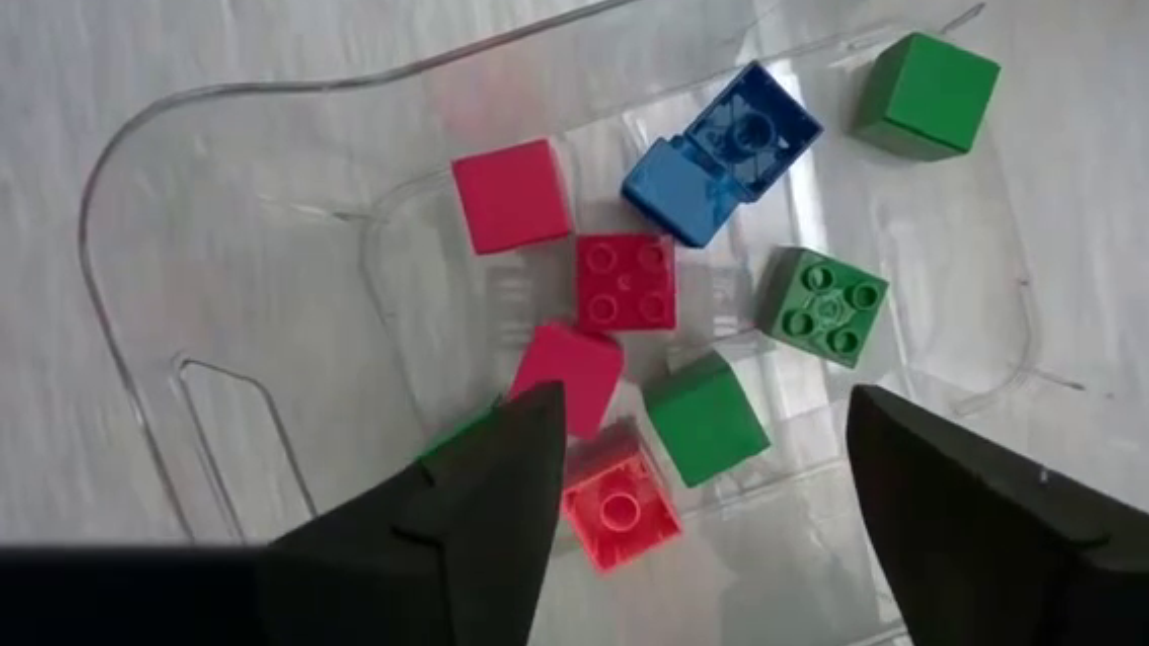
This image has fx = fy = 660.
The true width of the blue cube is 3 centimeters.
